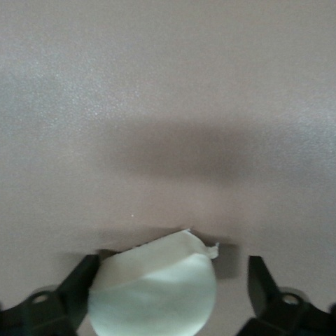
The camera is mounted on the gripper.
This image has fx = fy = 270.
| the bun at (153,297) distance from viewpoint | 12 cm |
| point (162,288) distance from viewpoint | 12 cm |
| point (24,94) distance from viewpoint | 14 cm |
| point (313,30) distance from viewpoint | 13 cm |
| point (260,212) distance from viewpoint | 15 cm |
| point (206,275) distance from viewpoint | 13 cm |
